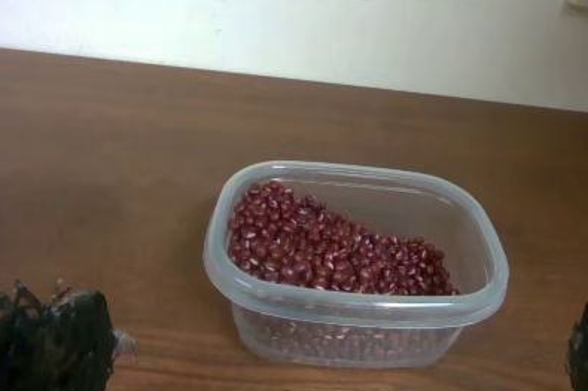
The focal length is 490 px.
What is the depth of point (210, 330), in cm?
28.5
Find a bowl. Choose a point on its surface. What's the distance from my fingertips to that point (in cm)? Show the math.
Where the fingertips would meet: at (347, 320), depth ≈ 9.5 cm
Bowl: at (314, 327), depth ≈ 24.8 cm
Forward = object depth - fingertip depth = 24.8 - 9.5 = 15.3 cm
Right of the fingertips ≈ -1.7 cm
Down from the fingertips ≈ 6.0 cm
Straight-line distance = √(forward² + right² + down²) = √(15.3² + (-1.7)² + 6.0²) = 16.5 cm
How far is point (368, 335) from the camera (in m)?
0.251
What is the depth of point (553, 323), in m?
0.329
